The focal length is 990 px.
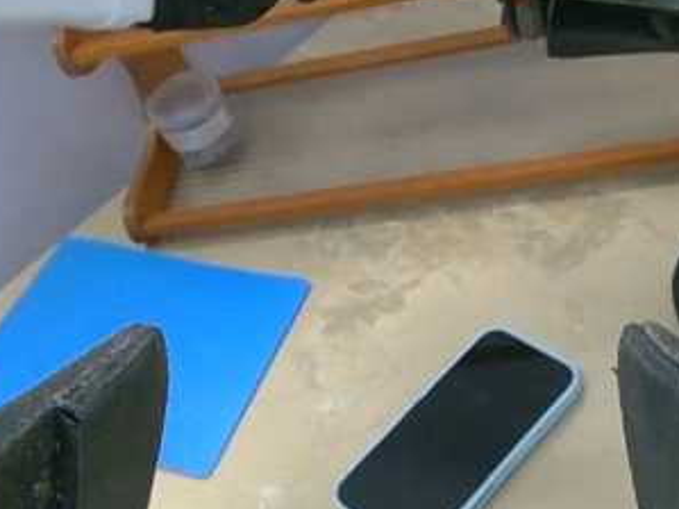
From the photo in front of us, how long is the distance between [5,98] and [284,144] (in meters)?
0.219

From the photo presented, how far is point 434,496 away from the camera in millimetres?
544

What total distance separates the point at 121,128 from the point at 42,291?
0.569ft

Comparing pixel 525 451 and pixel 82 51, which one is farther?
pixel 82 51

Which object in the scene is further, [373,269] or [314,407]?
[373,269]

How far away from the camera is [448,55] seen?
81.7cm

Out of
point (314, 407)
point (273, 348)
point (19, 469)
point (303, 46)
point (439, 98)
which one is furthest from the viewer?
point (303, 46)

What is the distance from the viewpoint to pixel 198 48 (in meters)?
0.862

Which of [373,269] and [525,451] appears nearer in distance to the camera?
[525,451]

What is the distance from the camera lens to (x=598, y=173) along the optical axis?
67.0 cm

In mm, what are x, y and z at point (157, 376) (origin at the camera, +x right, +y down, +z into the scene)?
(-26, 18, 146)

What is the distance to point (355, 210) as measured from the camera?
73.9 cm

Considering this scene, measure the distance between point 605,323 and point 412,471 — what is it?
0.150m

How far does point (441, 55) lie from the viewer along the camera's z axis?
81.6 centimetres

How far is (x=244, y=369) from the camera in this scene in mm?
665

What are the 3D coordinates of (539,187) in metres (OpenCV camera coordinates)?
(0.143, -0.048, 0.694)

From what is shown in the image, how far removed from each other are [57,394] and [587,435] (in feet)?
1.567

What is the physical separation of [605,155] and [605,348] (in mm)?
149

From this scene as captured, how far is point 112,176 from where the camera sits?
87.5cm

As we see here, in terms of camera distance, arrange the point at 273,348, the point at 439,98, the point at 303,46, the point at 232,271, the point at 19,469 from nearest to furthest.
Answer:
the point at 19,469 → the point at 273,348 → the point at 232,271 → the point at 439,98 → the point at 303,46

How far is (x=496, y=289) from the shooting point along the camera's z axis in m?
0.644

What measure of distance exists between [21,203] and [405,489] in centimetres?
44.0

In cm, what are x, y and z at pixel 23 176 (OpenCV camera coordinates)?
(-25.5, -6.4, 81.8)
